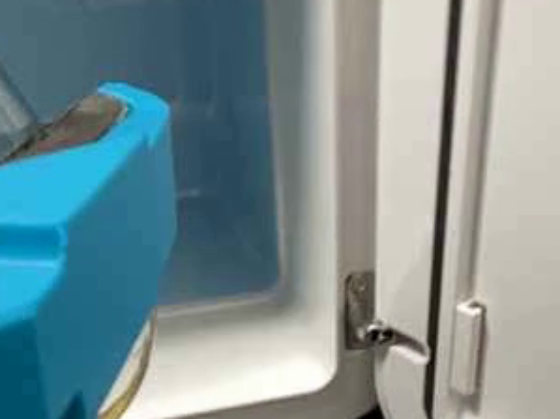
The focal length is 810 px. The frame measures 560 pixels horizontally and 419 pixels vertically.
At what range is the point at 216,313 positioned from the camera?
0.375 m

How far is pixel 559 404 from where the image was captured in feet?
0.827

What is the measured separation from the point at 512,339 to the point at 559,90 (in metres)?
0.081

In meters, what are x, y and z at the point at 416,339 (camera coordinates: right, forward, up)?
(0.049, 0.287, -0.046)

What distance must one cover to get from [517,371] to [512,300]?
0.081 feet

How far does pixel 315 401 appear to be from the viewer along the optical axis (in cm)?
32.3

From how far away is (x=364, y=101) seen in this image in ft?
0.929

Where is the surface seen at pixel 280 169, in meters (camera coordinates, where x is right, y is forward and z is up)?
(0.000, 0.369, 0.018)

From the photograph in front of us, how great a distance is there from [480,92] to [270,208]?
16.0cm

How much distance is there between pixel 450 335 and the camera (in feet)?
0.892

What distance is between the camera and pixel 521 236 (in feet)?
0.817

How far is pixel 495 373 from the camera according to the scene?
269mm

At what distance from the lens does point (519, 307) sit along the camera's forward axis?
255 mm

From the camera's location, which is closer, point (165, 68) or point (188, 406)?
point (188, 406)

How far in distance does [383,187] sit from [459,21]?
0.209 ft

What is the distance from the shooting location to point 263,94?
1.243 ft

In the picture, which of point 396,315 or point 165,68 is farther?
point 165,68

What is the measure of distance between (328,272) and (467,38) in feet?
0.354

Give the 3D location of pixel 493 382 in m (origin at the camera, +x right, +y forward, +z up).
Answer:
(0.072, 0.271, -0.058)

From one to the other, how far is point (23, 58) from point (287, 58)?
0.183 m
